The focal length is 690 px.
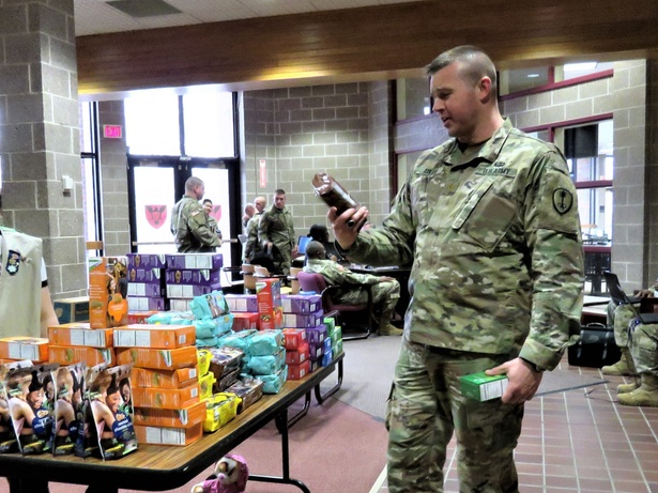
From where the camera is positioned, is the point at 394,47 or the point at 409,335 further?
the point at 394,47

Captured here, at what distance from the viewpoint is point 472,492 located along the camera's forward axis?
81.5 inches

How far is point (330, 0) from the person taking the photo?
21.4 feet

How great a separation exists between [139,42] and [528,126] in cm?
533

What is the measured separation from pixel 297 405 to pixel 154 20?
434 centimetres

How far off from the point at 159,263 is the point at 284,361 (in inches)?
23.7

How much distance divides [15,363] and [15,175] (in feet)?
12.5

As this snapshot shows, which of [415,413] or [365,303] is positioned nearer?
[415,413]

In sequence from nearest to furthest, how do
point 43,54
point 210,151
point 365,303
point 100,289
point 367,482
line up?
point 100,289, point 367,482, point 43,54, point 365,303, point 210,151

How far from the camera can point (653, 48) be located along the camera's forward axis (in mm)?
6093

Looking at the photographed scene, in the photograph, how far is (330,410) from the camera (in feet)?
15.5

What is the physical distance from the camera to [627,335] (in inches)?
208

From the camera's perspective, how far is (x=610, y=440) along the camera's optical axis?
395 centimetres

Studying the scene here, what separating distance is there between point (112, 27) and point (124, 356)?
636 cm

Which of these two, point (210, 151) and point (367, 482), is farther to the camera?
point (210, 151)

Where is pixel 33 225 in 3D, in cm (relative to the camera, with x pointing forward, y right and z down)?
(513, -216, -15)

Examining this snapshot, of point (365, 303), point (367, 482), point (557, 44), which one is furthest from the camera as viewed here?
point (365, 303)

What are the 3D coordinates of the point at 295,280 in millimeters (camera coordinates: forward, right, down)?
(6104, -291, 307)

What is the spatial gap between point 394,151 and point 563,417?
7700 millimetres

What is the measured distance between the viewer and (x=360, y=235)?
2.20 meters

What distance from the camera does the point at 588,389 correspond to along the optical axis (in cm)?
513

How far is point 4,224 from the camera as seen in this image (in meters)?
5.22

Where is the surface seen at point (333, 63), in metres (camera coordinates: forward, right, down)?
(6.87, 0.05, -1.78)
